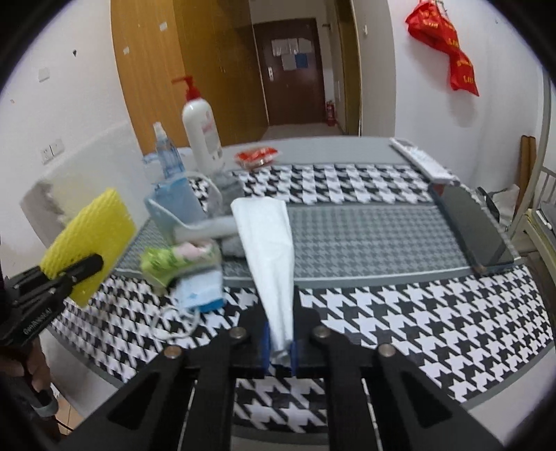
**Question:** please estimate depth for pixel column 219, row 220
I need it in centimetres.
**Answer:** 19

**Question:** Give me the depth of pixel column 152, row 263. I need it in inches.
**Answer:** 7

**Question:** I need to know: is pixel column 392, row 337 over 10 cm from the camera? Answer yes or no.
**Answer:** yes

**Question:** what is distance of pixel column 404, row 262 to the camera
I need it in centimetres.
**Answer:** 18

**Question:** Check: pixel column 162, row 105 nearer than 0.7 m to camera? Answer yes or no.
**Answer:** no

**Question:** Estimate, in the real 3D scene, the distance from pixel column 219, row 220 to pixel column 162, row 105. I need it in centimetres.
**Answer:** 153

